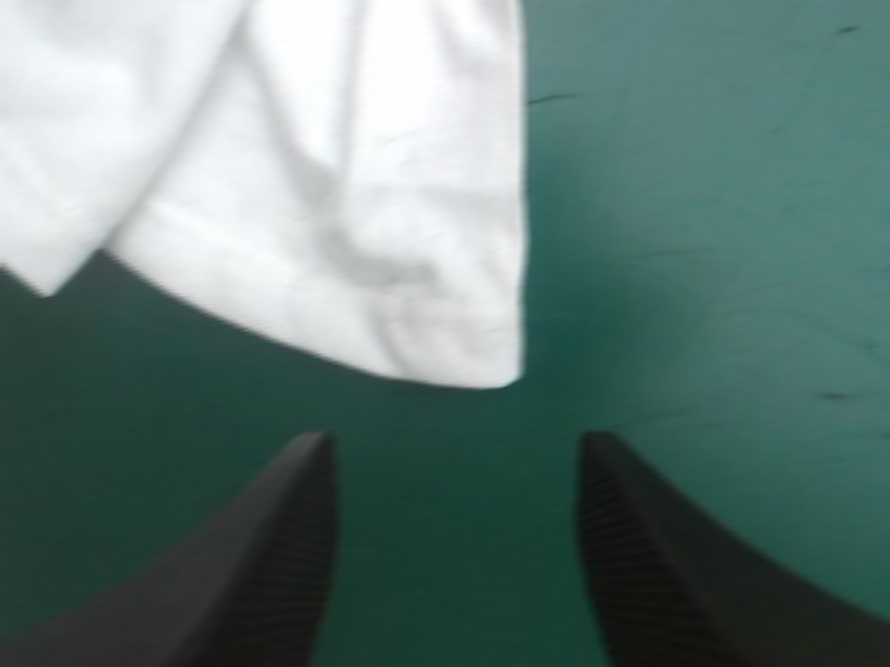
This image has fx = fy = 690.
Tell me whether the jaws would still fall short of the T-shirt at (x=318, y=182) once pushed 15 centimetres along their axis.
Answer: no
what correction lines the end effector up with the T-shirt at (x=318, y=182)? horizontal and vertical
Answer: left by 3.3 centimetres and up by 4.0 centimetres
